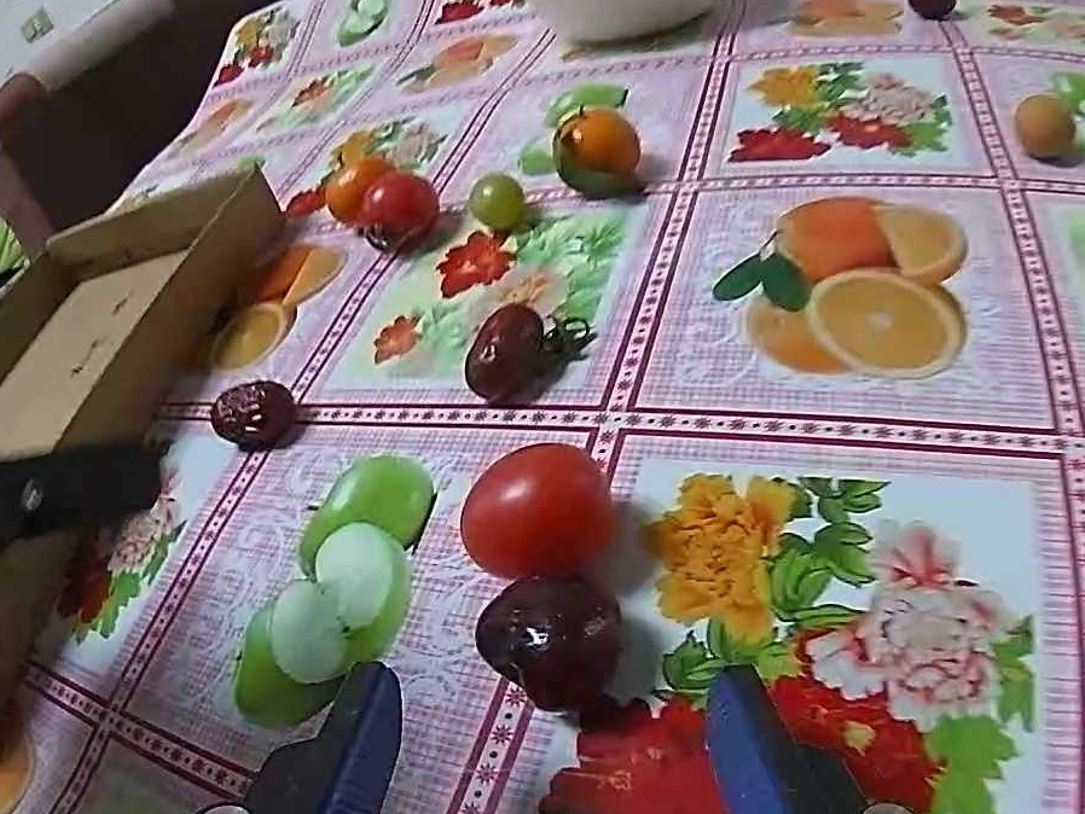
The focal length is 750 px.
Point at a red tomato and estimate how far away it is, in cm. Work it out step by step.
Position in the image: (537, 510)
Edge pixels: (462, 515), (613, 506)
Span in the image = √((613 − 462)² + (515 − 506)²) = 151 px
Physical span ≈ 3.3 cm
Distance from the camera = focal length × physical span ÷ span in the image = 750 × 3.3 ÷ 151 = 16.4 cm
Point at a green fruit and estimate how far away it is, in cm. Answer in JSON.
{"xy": [389, 493], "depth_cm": 21.1}
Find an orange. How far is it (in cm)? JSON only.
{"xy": [886, 324], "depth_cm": 19.2}
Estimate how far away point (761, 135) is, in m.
0.272
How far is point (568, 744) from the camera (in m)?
0.147
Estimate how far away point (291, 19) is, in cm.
54.9
